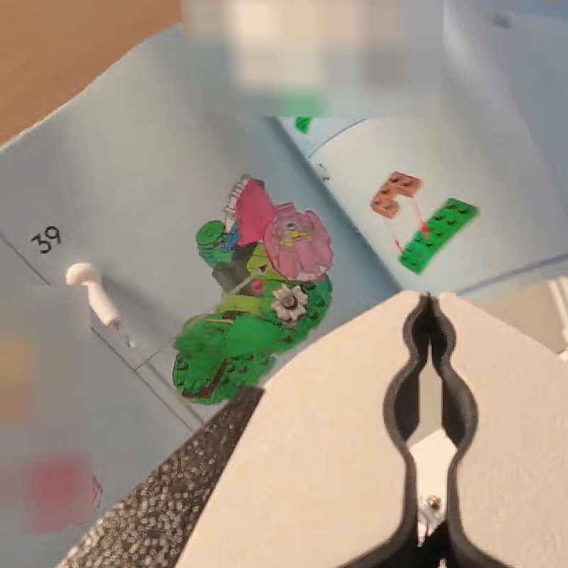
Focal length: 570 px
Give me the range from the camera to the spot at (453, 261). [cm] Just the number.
17.1

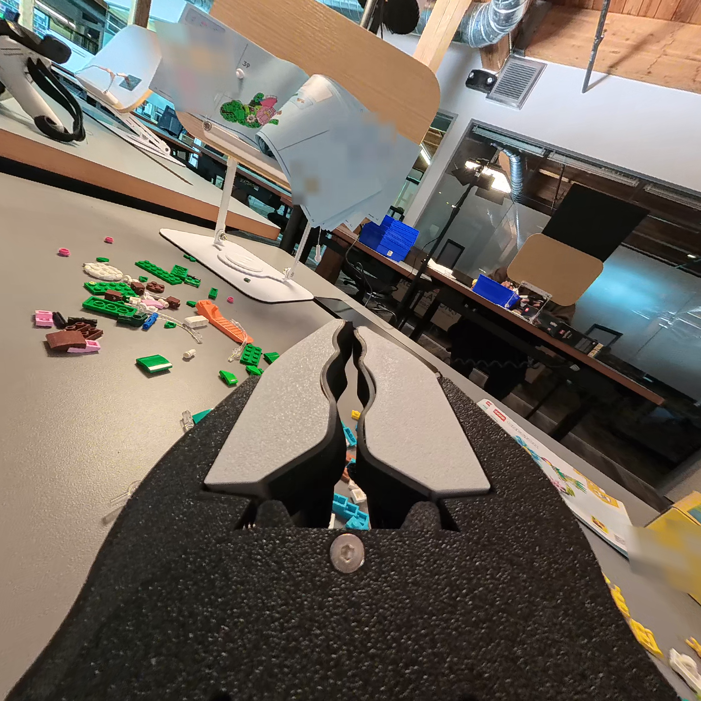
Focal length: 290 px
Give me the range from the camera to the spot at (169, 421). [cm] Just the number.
18.2

